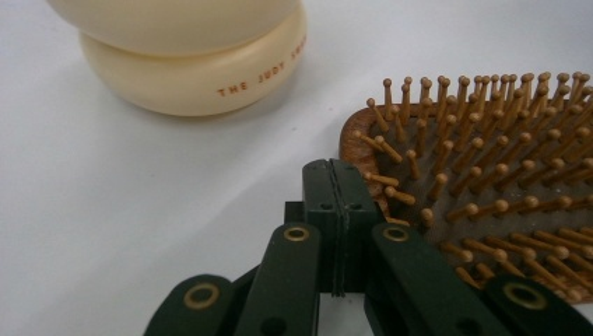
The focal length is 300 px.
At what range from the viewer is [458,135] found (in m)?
0.11

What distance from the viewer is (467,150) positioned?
9.8 cm

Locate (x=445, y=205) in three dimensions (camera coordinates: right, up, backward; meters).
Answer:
(0.046, -0.011, -0.094)

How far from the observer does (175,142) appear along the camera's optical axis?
134 mm

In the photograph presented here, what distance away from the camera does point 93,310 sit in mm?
98

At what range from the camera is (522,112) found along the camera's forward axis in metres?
0.10

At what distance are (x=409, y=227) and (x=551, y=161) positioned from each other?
63mm

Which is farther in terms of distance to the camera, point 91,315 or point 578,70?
point 578,70

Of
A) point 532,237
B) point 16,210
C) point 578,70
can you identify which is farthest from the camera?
point 578,70

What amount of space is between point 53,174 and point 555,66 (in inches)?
10.25

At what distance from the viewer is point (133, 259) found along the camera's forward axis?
0.11 metres

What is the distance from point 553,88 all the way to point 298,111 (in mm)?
142

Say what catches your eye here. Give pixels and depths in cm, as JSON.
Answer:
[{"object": "cup", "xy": [188, 63], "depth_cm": 11.2}]

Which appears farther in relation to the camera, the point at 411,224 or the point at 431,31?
the point at 431,31

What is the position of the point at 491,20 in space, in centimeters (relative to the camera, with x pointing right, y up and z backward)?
(12.5, 9.5, -19.4)

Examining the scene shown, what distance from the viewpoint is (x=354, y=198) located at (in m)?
0.08

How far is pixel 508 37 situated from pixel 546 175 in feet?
0.43

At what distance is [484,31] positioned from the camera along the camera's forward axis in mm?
187
